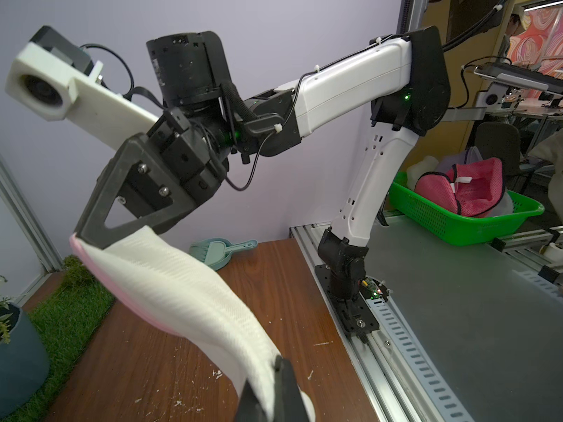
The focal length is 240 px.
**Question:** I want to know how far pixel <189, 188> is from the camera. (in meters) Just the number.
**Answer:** 0.194

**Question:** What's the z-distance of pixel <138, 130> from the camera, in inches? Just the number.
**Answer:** 7.7

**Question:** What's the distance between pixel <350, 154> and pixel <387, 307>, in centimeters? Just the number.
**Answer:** 40.2

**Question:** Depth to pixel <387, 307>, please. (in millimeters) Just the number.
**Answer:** 493

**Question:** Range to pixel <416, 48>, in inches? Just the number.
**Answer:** 12.9

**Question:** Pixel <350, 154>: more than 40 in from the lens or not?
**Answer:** no

